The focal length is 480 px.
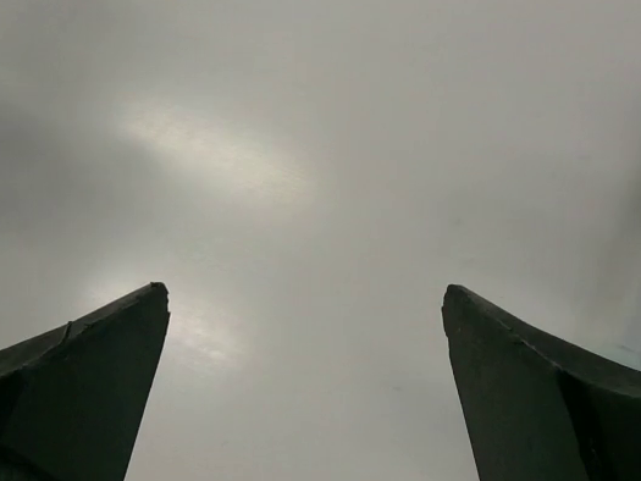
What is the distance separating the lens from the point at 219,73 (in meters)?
0.439

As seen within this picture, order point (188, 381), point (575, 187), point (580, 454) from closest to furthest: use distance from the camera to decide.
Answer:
point (580, 454)
point (575, 187)
point (188, 381)

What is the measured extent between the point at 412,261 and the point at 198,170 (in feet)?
0.686

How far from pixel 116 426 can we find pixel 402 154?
34.8 centimetres

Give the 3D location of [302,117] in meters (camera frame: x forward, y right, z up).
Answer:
(0.429, -0.016, 0.110)

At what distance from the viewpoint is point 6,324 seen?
1.493ft

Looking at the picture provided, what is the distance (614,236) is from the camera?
397mm

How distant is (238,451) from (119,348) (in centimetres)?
35.1

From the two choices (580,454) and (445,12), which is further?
(445,12)

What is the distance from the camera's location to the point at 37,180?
0.456 meters

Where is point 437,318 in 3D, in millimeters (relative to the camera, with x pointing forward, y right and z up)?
(411, 100, -66)

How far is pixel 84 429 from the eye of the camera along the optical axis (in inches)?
3.91

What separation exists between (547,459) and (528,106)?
1.271ft

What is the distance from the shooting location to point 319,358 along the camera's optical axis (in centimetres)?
42.1

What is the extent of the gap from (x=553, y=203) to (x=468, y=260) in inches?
3.40

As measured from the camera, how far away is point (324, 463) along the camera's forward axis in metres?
0.418

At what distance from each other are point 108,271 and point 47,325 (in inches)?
3.13

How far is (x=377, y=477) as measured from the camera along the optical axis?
413 millimetres

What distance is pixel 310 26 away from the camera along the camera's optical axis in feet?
1.414

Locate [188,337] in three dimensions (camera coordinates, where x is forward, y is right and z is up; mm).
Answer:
(435, -119, -88)

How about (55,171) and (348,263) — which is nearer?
(348,263)

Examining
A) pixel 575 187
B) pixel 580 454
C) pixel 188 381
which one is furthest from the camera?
pixel 188 381

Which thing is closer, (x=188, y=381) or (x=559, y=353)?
(x=559, y=353)
